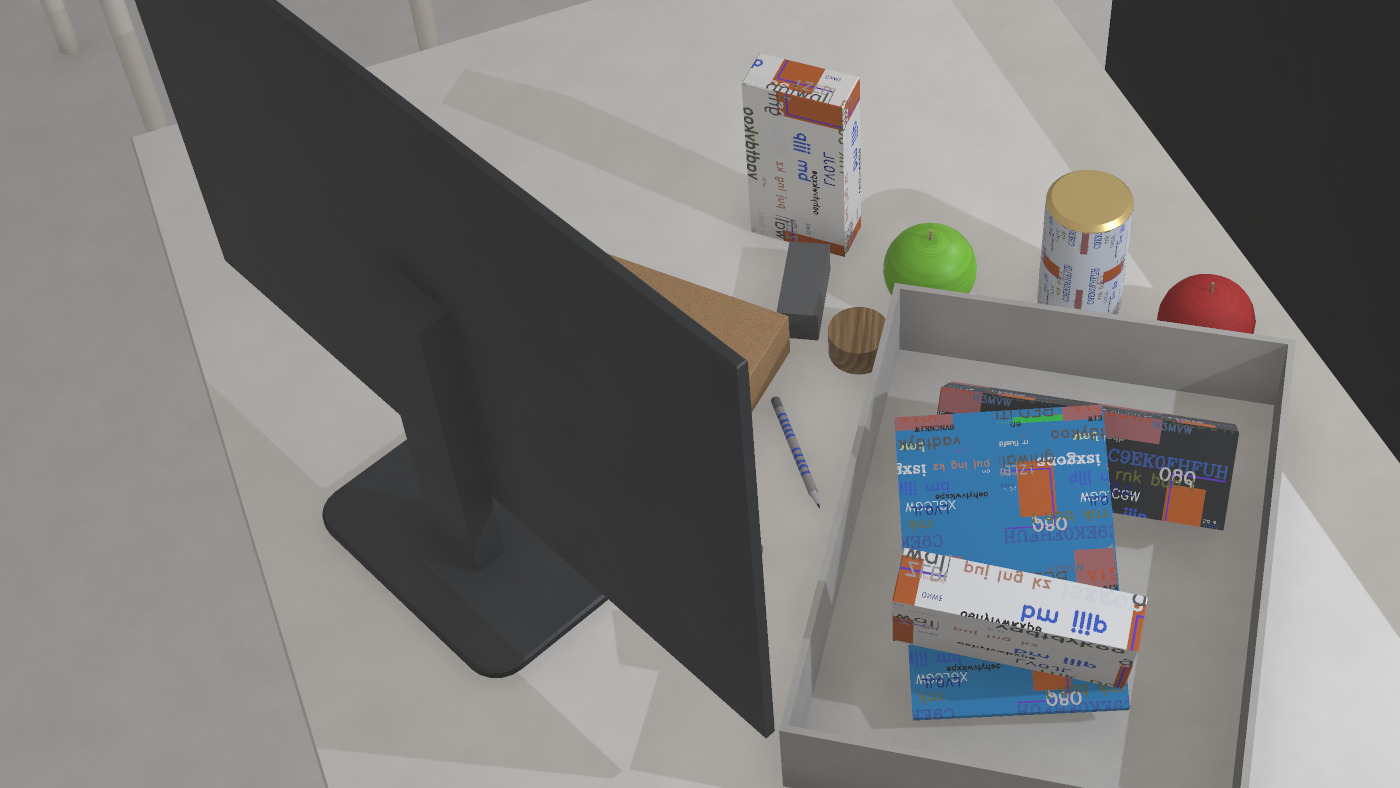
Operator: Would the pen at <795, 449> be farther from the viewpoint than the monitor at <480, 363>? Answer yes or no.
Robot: yes
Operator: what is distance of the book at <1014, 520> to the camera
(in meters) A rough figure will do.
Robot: 1.5
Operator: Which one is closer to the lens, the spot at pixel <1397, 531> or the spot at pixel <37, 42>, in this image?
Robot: spot at pixel <1397, 531>
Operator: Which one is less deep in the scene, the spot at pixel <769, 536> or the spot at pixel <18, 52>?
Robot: spot at pixel <769, 536>
